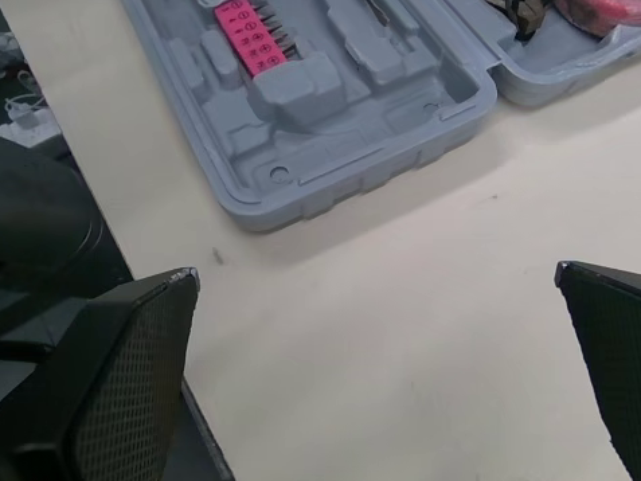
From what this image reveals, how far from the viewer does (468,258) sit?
0.655 feet

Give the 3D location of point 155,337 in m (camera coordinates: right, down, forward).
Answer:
(-0.025, 0.015, 0.081)

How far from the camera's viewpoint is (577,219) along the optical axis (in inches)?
8.04

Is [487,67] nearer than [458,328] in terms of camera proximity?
No

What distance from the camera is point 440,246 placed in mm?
202

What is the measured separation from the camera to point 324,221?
20.9 centimetres

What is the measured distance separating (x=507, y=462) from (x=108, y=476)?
0.14 meters

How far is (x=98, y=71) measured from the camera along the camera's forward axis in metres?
0.25

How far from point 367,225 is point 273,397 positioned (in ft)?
0.24

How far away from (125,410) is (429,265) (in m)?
0.15

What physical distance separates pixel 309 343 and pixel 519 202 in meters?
0.10

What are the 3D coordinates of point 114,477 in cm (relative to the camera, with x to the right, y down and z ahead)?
(-2.6, 3.0, 6.6)

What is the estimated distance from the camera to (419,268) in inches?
7.83

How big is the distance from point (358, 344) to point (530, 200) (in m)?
0.09

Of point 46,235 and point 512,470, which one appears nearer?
point 512,470

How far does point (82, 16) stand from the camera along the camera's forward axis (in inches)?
10.43

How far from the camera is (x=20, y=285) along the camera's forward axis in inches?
16.33

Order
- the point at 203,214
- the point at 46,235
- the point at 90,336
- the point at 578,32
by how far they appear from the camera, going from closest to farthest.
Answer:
the point at 90,336, the point at 203,214, the point at 578,32, the point at 46,235

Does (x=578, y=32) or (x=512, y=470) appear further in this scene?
(x=578, y=32)

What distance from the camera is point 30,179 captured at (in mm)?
361

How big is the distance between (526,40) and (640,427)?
0.20 m

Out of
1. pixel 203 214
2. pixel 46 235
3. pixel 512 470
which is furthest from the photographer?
pixel 46 235

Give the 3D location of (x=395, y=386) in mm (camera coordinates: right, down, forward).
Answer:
(26, 51, 183)
